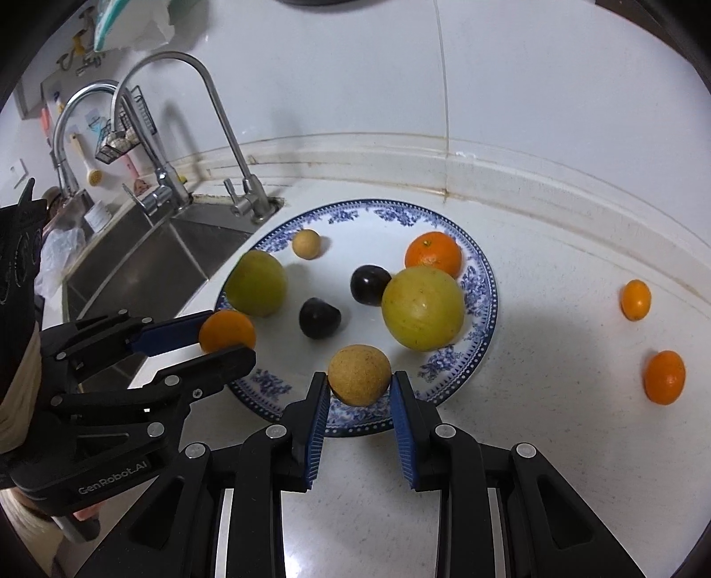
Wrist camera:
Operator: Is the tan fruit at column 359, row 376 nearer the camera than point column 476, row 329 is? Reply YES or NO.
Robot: YES
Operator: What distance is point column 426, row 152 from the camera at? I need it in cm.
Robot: 25.6 centimetres
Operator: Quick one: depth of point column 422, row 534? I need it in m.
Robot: 0.104 metres
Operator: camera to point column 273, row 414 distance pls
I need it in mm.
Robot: 148 millimetres
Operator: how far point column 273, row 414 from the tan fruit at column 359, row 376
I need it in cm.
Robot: 7.3 centimetres
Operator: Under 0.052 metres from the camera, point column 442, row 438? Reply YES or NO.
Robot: NO
